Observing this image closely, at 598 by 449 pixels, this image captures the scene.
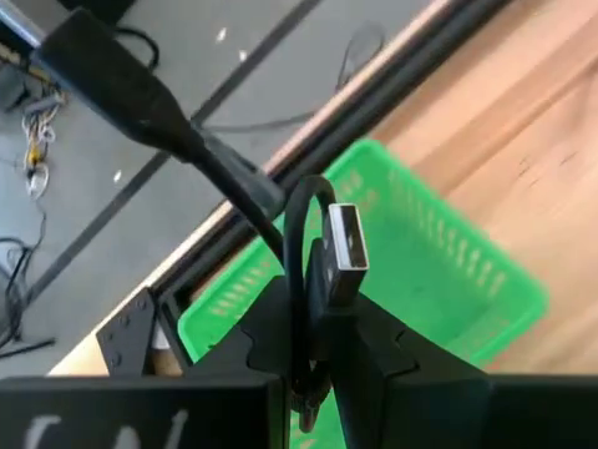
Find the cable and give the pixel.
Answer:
[224,177]

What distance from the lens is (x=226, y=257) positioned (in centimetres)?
28.6

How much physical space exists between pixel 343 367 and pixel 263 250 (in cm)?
14.6

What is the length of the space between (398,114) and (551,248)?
0.390ft

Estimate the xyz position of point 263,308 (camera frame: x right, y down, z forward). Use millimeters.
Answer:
(-7, 17, 83)

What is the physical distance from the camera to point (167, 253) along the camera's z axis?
143.1 cm

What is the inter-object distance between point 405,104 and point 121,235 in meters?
1.510

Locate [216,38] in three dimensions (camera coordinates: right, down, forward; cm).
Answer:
(-33.0, -74.0, 158.5)

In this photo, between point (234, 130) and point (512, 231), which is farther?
point (234, 130)

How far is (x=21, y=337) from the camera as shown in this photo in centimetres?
166.4

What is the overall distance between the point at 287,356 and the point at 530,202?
0.202 m

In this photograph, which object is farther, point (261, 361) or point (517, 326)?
point (517, 326)

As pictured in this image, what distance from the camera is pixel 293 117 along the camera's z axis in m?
1.338

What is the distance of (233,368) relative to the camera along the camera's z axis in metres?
0.060

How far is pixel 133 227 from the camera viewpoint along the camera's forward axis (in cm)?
153.5

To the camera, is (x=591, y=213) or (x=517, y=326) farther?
(x=591, y=213)

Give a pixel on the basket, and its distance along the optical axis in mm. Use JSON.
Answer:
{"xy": [434, 270], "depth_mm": 229}

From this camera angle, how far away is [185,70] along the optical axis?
1.620 m

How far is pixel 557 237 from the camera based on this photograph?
0.213 meters
